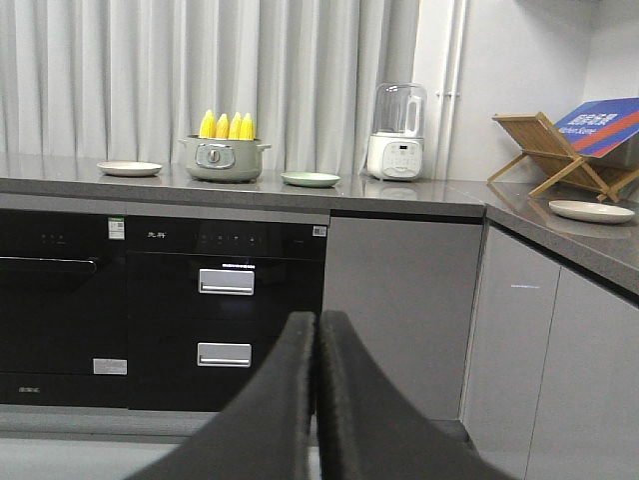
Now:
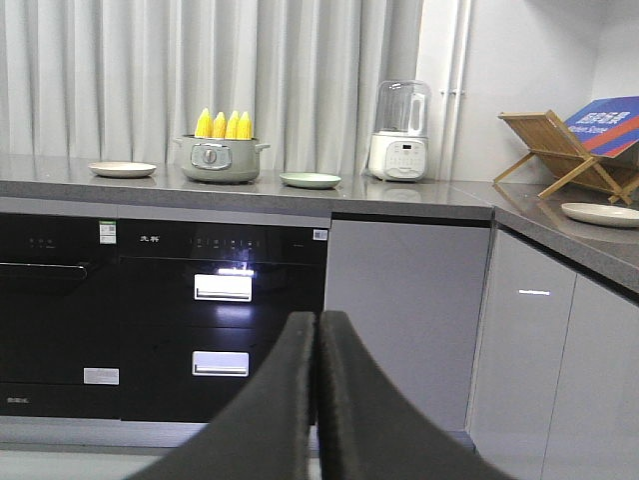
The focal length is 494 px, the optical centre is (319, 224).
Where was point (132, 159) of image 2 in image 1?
[137, 159]
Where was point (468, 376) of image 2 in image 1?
[462, 367]
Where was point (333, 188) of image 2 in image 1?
[332, 187]
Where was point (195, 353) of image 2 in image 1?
[199, 344]
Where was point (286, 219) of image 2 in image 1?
[286, 216]
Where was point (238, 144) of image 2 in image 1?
[240, 144]
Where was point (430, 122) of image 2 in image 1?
[426, 123]
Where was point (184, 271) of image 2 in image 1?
[188, 266]
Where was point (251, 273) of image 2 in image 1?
[253, 268]
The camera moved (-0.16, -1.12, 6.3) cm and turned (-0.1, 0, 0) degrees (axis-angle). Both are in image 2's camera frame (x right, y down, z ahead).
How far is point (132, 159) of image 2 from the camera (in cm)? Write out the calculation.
In image 1: (137, 159)
Lens distortion: small
Without the rotation = (137, 159) rotated by (0.1, 0, 0) degrees = (137, 158)
Parallax in x = 137 − 132 = 5 px, too small to triangulate
Depth ≈ 198.7 cm
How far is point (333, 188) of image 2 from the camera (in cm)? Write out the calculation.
In image 1: (332, 187)
Lens distortion: small
Without the rotation = (332, 187) rotated by (0.1, 0, 0) degrees = (332, 186)
Parallax in y = 186 − 188 = -2 px, too small to triangulate
Depth ≈ 156.9 cm
